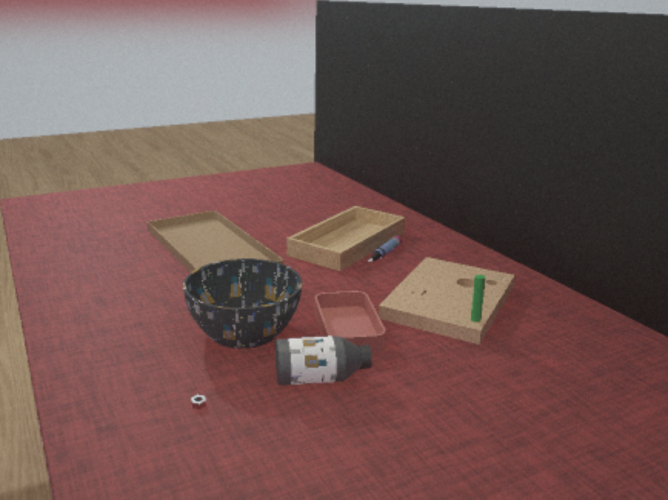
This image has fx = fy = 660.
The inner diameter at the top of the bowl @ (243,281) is 16.3 centimetres.
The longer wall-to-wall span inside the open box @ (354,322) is 13.5 centimetres.
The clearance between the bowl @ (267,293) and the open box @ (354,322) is 3.6 centimetres.
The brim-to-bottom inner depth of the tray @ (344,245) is 2.8 centimetres.
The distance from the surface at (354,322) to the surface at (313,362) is 19.0 centimetres.
